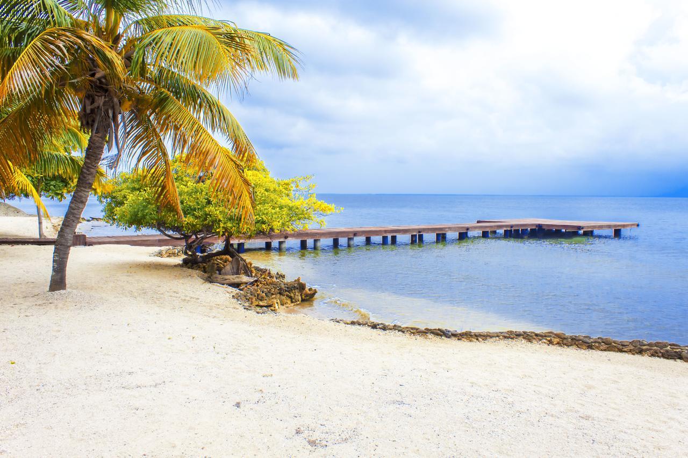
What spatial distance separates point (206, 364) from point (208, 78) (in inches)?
179

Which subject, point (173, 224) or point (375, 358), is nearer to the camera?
point (375, 358)

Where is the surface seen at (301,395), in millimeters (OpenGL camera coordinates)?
(-427, -1669, -4789)

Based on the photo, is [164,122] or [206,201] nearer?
[164,122]

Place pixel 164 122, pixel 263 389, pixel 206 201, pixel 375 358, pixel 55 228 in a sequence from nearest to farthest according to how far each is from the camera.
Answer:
pixel 263 389
pixel 375 358
pixel 164 122
pixel 206 201
pixel 55 228

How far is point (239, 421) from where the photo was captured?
4.12m

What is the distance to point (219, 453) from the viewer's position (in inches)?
140

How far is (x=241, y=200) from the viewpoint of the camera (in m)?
8.48

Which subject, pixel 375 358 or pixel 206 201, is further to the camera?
pixel 206 201

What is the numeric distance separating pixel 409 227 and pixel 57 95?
24733mm

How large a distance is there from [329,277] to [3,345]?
1223 cm

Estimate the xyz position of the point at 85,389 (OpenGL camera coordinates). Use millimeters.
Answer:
(-2468, -1536, -4582)

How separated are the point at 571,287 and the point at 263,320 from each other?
12406 millimetres

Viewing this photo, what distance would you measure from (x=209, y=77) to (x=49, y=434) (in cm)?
552

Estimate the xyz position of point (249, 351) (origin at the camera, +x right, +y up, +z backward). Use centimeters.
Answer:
(-125, -162, -632)

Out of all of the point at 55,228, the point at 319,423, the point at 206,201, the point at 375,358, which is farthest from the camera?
the point at 55,228

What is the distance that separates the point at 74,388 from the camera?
460 centimetres

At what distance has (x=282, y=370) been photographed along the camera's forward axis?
18.4 ft

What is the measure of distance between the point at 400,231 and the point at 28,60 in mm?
24858

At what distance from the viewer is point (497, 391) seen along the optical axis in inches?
212

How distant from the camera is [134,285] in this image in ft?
34.1

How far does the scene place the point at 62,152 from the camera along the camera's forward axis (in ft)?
49.5

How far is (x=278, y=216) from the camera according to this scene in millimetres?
12531
